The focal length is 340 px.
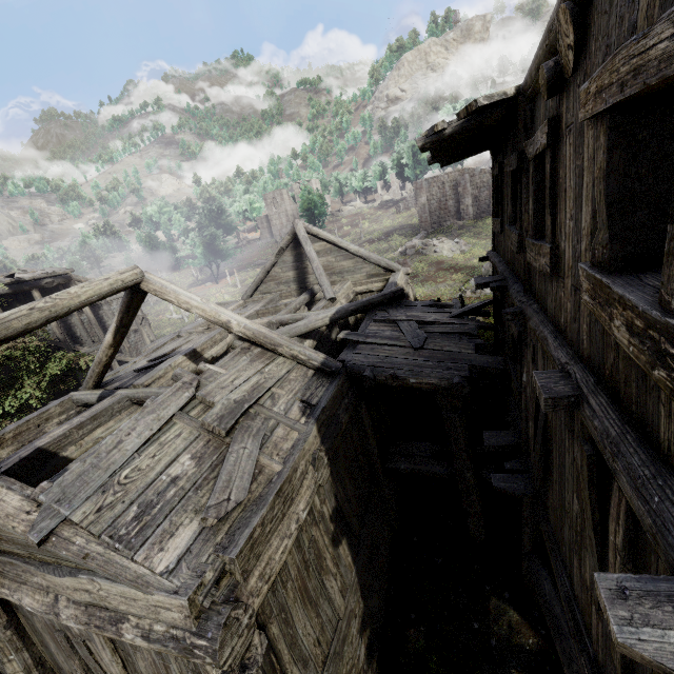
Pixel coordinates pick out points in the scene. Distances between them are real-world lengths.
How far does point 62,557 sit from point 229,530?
6.54 ft

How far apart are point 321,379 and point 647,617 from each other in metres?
5.99

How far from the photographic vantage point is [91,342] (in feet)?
84.0

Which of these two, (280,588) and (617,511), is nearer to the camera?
(617,511)

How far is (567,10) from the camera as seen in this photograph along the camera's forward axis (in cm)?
228

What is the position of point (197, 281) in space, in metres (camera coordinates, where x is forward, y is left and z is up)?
(69.31, 28.70, 11.37)

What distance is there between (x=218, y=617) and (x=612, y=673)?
11.8ft

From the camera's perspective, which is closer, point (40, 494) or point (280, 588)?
point (40, 494)

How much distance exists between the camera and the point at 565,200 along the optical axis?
2986 mm

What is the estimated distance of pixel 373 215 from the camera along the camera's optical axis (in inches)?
2805

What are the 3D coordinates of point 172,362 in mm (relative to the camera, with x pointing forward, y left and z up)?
(11008, 5384, -843)

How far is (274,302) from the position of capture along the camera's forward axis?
56.1 feet

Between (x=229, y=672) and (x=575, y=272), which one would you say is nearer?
(x=575, y=272)

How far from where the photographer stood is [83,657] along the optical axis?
4730mm

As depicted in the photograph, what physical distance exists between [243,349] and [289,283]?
33.9 feet

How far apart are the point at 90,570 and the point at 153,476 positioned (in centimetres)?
114

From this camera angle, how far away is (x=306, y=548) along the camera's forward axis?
5.17 m

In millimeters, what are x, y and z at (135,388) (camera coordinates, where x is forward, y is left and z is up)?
(10070, 6026, -1526)

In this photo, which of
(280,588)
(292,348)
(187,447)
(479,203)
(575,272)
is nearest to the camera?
(575,272)

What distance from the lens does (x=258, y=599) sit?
12.9 ft

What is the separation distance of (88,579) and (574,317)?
591cm

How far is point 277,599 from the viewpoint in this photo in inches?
173

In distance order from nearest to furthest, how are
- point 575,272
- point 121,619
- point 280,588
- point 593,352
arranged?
point 593,352 < point 575,272 < point 121,619 < point 280,588
